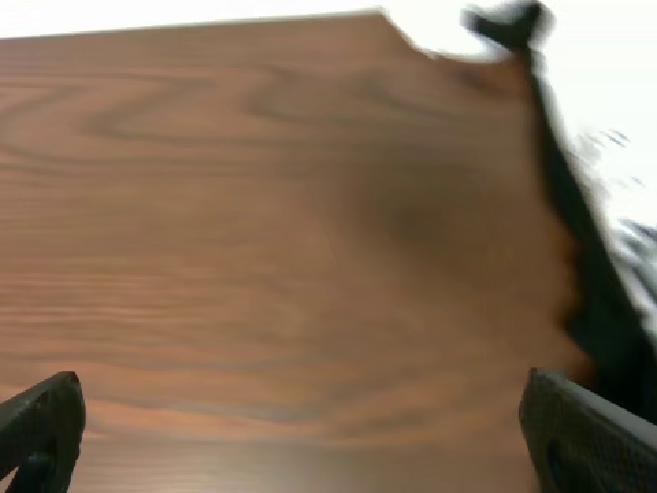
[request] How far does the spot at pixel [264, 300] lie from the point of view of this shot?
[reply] Around 0.312 m.
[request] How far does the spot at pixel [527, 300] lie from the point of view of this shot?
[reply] Around 0.307 m.
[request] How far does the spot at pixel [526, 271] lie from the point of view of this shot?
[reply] Around 0.313 m.
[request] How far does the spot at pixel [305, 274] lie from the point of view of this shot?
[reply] Around 0.318 m.
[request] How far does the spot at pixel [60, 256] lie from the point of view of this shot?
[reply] Around 0.329 m.
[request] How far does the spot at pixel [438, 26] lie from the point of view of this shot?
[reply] Around 0.362 m.
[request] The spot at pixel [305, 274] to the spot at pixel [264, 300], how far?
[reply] Around 0.034 m.
